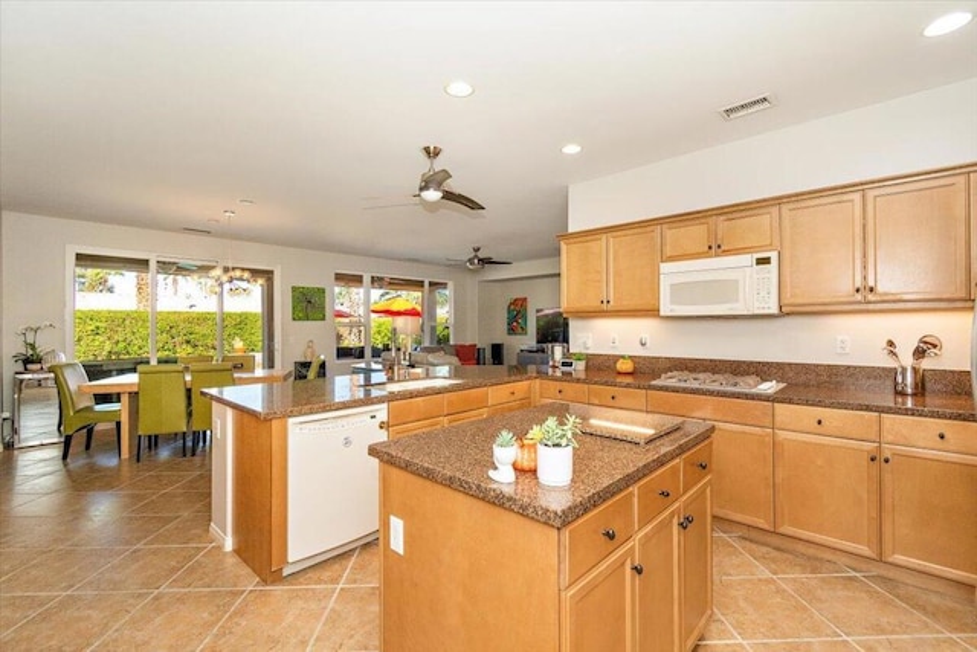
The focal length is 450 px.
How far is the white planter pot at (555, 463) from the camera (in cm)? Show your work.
Edge pixels: (555, 446), (555, 487)
Physical size ≈ 10.8 cm
Size in pixels = 487 - 446 = 41 px
Depth = focal length · physical size / size in pixels = 450 · 10.8 / 41 = 118.5 cm
